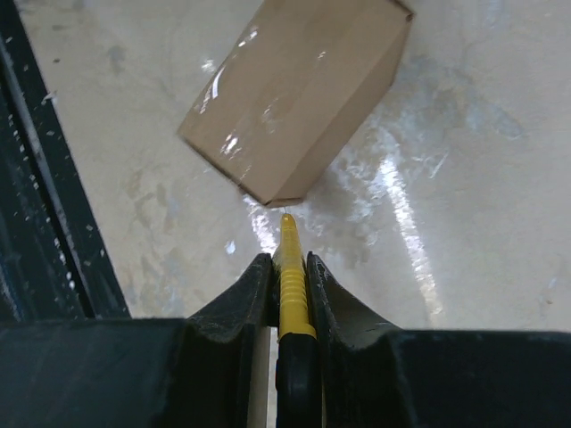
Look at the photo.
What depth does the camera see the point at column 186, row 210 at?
The depth is 288 millimeters.
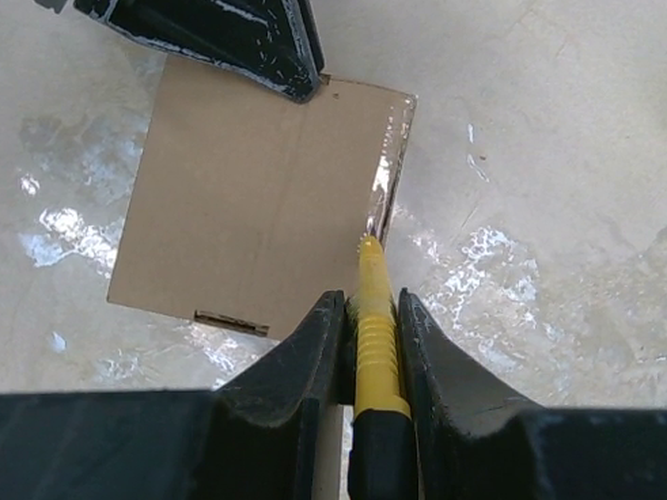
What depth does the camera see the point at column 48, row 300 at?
The depth is 279 millimeters.
